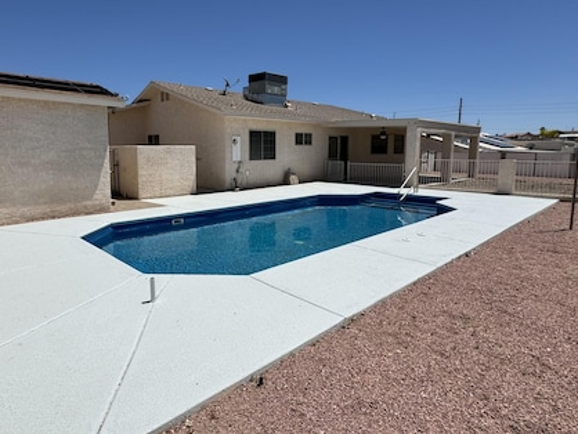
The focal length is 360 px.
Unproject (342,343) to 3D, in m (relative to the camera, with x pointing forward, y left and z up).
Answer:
(3.81, -0.49, -1.23)

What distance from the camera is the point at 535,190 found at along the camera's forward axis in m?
15.5

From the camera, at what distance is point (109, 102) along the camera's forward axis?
953 centimetres

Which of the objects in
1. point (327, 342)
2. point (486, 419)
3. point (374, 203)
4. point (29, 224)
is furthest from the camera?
point (374, 203)

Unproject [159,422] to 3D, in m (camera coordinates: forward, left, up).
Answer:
(2.54, 0.91, -1.40)

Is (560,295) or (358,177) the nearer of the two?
(560,295)

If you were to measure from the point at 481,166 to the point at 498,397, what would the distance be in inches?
957

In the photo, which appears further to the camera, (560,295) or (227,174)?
(227,174)

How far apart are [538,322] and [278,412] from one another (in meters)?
3.30

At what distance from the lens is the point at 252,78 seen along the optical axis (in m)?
19.6

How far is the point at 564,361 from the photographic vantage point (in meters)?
3.75

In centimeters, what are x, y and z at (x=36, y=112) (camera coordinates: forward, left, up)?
(847, 656, 272)

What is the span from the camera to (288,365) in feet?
11.0

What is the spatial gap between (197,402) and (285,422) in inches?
26.0

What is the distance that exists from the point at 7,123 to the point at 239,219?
6.84 metres

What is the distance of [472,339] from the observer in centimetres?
406

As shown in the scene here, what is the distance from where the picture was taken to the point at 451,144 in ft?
62.9

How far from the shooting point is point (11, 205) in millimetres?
8435

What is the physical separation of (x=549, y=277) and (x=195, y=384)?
553 centimetres

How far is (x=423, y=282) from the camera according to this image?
5559 millimetres

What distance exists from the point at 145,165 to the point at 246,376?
11.0 m

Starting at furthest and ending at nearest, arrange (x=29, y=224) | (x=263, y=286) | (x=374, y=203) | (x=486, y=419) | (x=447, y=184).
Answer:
1. (x=447, y=184)
2. (x=374, y=203)
3. (x=29, y=224)
4. (x=263, y=286)
5. (x=486, y=419)

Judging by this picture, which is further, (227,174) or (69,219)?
(227,174)
